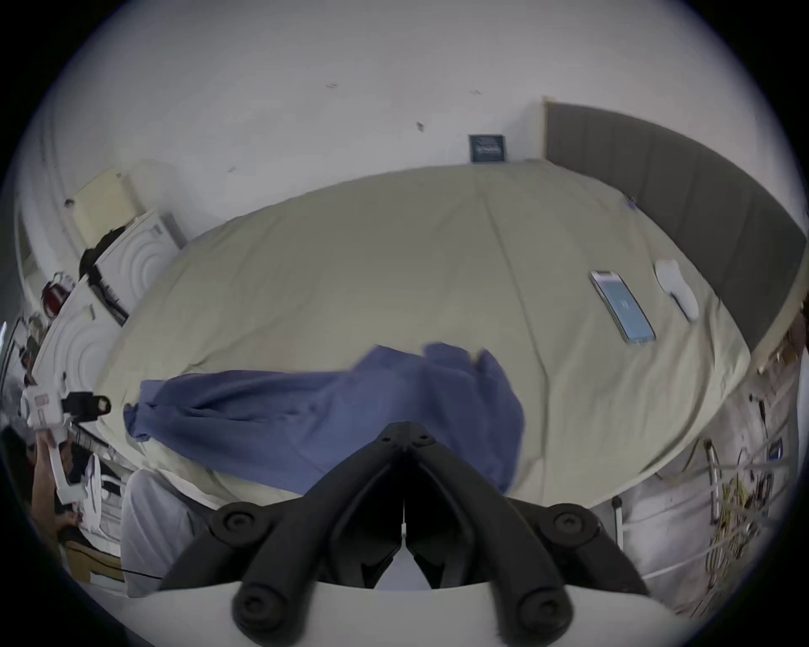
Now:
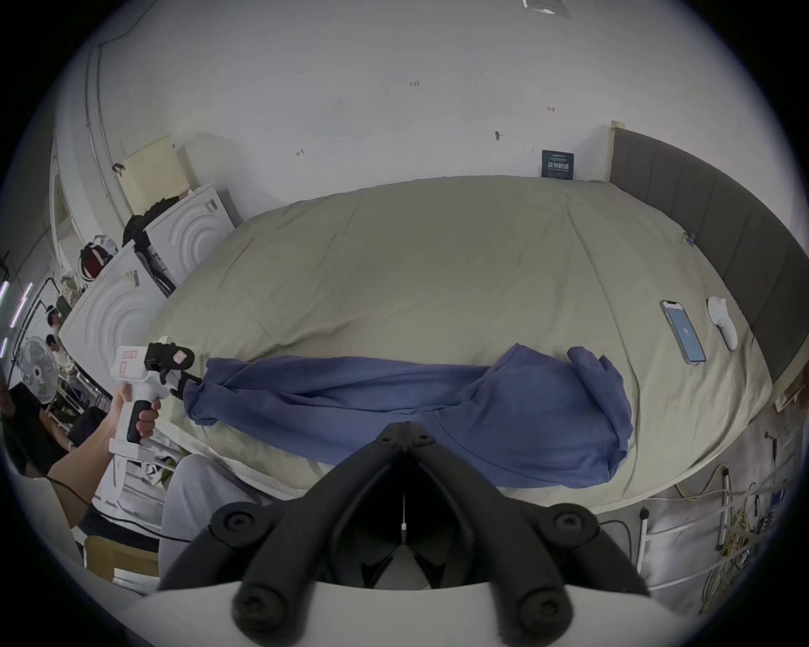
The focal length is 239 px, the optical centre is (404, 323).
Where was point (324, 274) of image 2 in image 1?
[235, 292]
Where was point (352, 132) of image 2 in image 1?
[278, 142]
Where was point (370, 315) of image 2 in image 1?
[263, 328]
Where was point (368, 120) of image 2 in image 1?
[293, 129]
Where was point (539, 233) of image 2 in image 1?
[446, 220]
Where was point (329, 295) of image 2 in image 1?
[235, 312]
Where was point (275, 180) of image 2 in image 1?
[212, 198]
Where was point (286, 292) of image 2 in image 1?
[205, 314]
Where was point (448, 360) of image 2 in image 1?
[320, 367]
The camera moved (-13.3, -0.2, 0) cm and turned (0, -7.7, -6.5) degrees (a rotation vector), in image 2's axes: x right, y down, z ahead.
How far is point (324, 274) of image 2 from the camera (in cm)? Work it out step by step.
Same point in image 1: (235, 292)
Lens distortion: too large to triangulate
Depth by eye ≈ 50.1 cm
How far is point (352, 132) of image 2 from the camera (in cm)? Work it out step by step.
Same point in image 1: (278, 142)
Lens distortion: too large to triangulate
Depth by eye ≈ 88.5 cm
